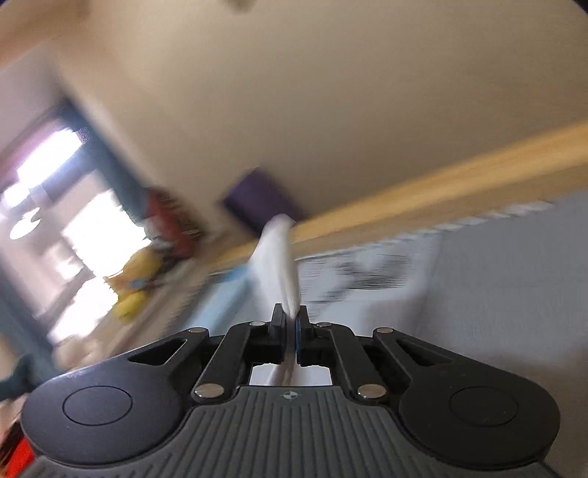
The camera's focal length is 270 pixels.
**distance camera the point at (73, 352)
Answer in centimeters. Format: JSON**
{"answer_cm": 92.5}

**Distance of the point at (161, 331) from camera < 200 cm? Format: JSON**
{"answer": true}

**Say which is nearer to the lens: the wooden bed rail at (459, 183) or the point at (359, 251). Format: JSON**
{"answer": "wooden bed rail at (459, 183)"}

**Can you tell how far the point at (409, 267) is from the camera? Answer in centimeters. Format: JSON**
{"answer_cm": 31.3}

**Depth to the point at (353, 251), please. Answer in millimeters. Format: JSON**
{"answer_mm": 445}

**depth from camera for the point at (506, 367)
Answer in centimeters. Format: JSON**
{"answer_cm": 13.9}

